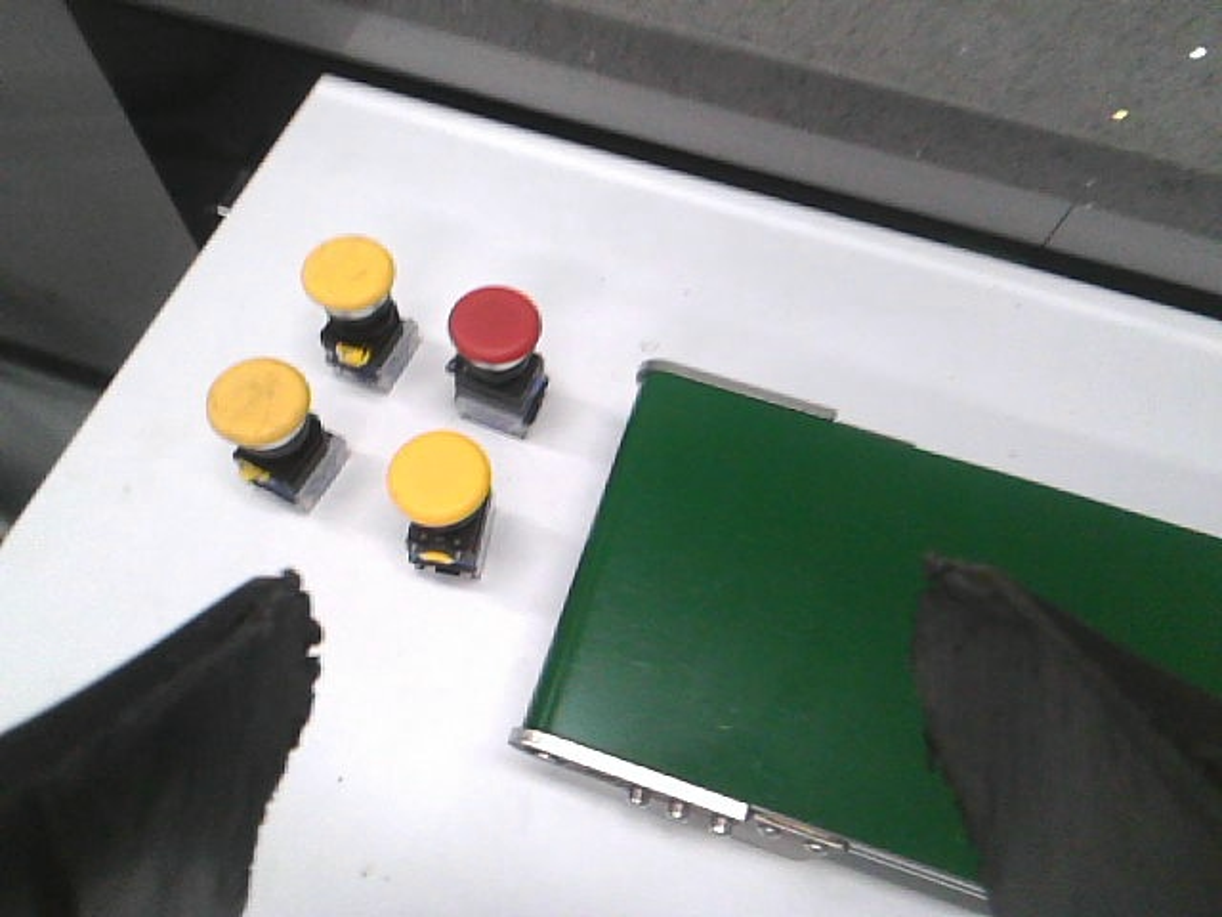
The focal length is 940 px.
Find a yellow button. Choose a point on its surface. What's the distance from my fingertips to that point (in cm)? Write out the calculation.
Where the fingertips would meet: pixel (609, 687), depth ≈ 11.6 cm
Yellow button: pixel (440, 478), depth ≈ 34.6 cm
Forward = object depth - fingertip depth = 34.6 - 11.6 = 23.0 cm
Right of the fingertips ≈ -6.3 cm
Down from the fingertips ≈ -1.1 cm
Straight-line distance = √(forward² + right² + down²) = √(23.0² + (-6.3)² + (-1.1)²) = 23.9 cm
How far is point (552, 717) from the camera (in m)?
0.32
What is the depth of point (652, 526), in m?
0.35
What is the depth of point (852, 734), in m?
0.32
